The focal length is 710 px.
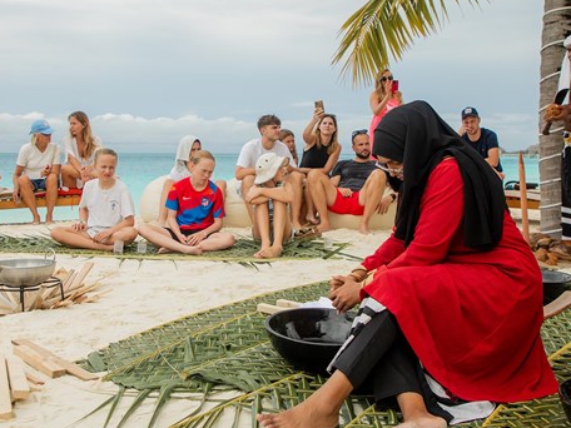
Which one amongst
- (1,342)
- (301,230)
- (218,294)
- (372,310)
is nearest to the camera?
(372,310)

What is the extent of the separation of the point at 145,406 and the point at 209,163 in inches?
175

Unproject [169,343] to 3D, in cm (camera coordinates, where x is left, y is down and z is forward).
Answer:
(67, 75, 411)

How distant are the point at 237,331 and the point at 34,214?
6975 millimetres

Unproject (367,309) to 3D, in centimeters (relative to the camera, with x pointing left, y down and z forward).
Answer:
(-34, 40, 298)

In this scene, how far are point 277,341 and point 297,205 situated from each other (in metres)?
5.53

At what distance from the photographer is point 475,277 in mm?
3023

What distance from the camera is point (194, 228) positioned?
786 centimetres

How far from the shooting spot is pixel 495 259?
121 inches

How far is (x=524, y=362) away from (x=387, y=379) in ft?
2.15

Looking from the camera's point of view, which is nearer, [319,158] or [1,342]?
[1,342]

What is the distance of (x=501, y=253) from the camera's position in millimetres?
3102

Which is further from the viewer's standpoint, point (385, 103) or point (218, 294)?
point (385, 103)

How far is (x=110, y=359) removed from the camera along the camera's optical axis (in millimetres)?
3895

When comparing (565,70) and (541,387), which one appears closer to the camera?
(541,387)

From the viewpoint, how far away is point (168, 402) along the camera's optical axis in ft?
10.7

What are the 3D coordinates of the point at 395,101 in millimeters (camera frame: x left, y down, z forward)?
(-1470, -1509, 9478)

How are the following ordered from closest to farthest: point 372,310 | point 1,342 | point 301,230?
point 372,310 < point 1,342 < point 301,230

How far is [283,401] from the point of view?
3220 millimetres

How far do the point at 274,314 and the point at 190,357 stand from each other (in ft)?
1.66

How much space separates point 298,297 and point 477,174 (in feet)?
8.49

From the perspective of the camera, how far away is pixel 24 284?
498 cm

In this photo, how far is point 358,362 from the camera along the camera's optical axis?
288 cm
